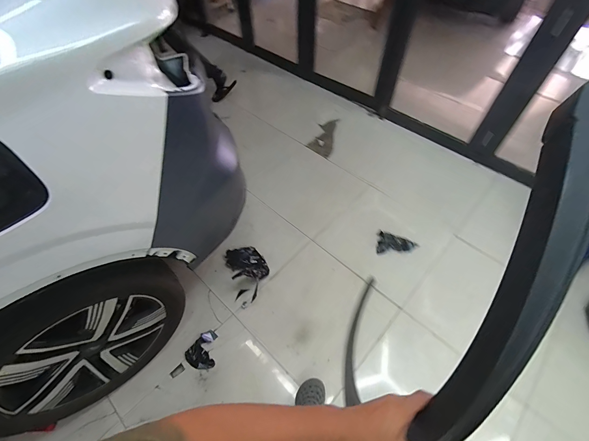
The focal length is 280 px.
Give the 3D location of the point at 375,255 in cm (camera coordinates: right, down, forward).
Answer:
(45.9, 19.9, 160.2)

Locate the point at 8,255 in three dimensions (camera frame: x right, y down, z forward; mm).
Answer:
(-606, 75, 603)

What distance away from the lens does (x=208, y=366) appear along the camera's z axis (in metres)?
1.304

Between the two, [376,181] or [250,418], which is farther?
[376,181]

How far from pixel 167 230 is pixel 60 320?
405 millimetres

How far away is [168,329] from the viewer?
1277mm

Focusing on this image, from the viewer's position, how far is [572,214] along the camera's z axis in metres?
0.291

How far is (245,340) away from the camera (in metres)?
1.377

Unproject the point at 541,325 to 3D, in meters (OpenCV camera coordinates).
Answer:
(0.252, 0.108, 0.290)

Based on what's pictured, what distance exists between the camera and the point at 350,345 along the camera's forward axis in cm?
98.7

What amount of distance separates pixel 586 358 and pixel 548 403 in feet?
0.910

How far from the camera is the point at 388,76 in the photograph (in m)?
2.109

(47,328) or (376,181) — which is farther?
(376,181)

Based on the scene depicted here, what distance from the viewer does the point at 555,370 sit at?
1.378 m

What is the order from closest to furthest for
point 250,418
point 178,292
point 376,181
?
point 250,418 → point 178,292 → point 376,181

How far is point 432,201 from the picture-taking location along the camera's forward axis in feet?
5.787

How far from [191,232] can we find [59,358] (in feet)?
1.954

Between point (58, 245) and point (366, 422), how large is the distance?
0.743 m

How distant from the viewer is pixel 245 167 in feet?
6.155

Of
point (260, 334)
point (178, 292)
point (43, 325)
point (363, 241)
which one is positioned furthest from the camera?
point (363, 241)

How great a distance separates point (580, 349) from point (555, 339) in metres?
0.092

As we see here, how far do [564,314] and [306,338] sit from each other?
53.75 inches

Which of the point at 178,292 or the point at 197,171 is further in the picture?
the point at 178,292
